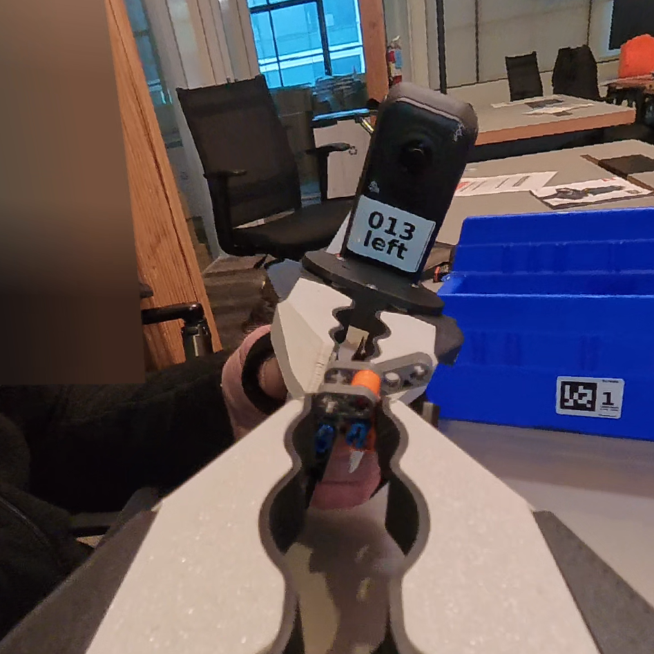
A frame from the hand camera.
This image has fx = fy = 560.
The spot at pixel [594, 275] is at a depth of 51.5 centimeters.
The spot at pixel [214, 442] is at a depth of 35.1 centimeters.
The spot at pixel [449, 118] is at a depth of 26.5 centimeters.
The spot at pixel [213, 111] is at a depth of 263.0 centimeters.
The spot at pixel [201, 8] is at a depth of 508.1 centimeters.
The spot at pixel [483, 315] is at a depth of 36.6 centimeters.
